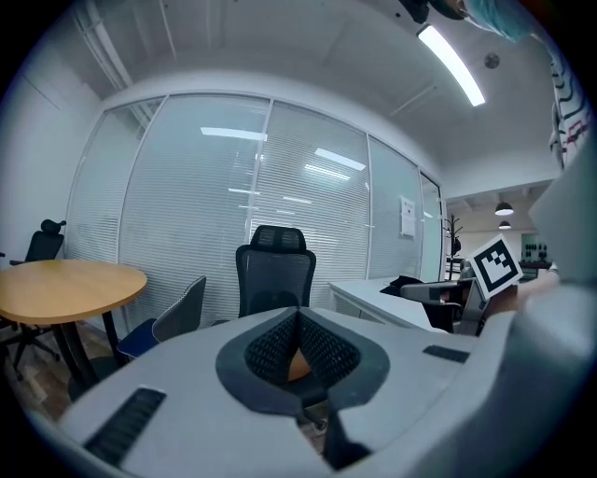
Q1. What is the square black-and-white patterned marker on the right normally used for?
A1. It lets a camera identify it and work out its position and orientation.

Q2. Could you check which is nearer to the camera, the point at (426, 210) or the chair at (273, 270)?
A2. The chair at (273, 270)

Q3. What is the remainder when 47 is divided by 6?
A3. Five

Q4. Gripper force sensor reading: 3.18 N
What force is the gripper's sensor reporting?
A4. The gripper's force sensor reports 3.18 N.

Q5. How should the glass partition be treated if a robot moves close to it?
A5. Move slowly and avoid bumping it, since glass can crack or shatter.

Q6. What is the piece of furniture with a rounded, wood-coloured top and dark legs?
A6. A table

